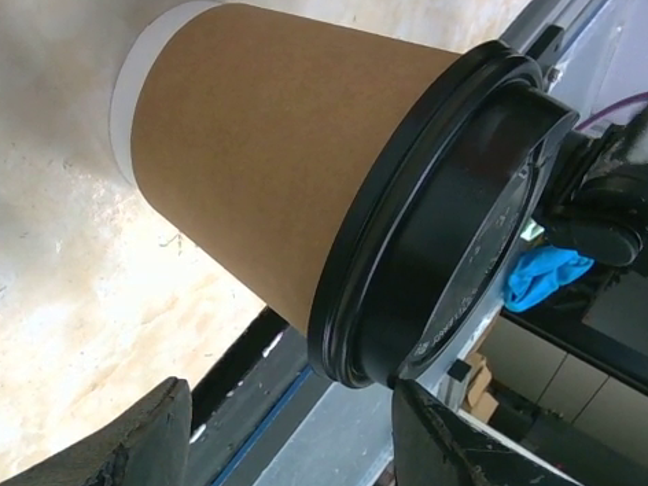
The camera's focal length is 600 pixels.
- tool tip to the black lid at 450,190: 6.5 centimetres
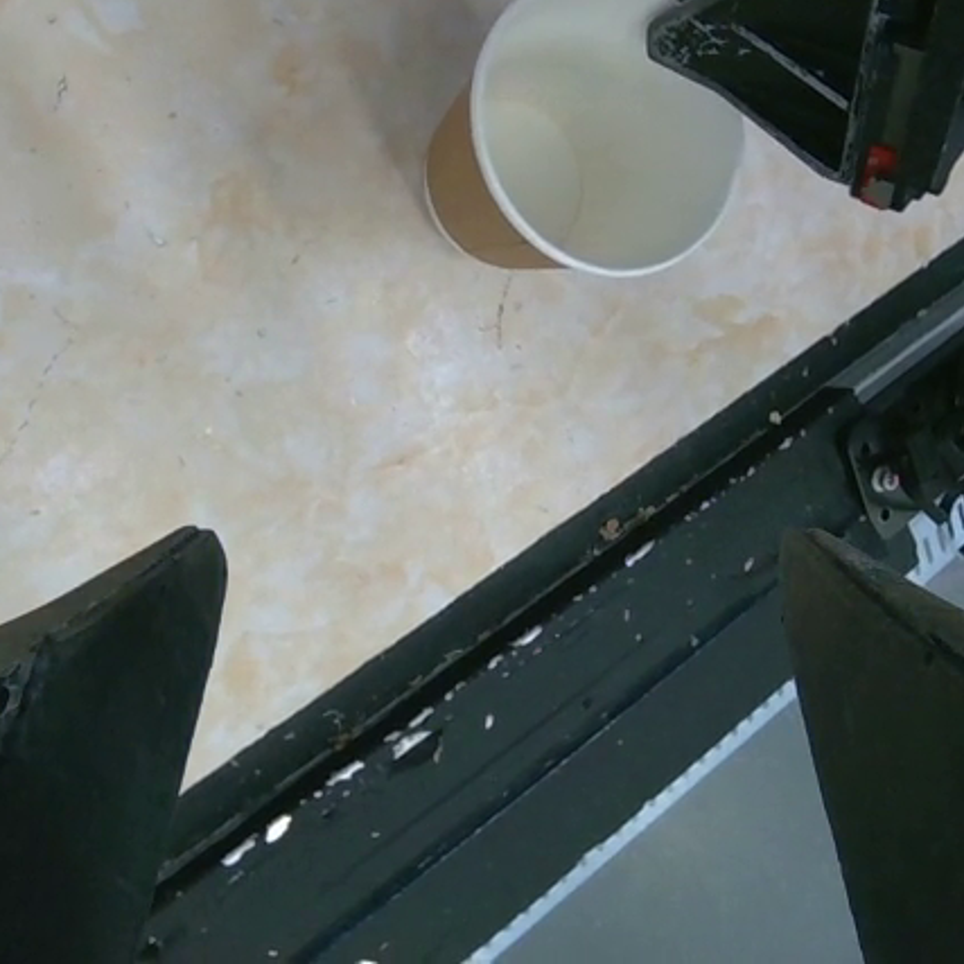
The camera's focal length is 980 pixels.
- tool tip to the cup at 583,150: 23.7 centimetres
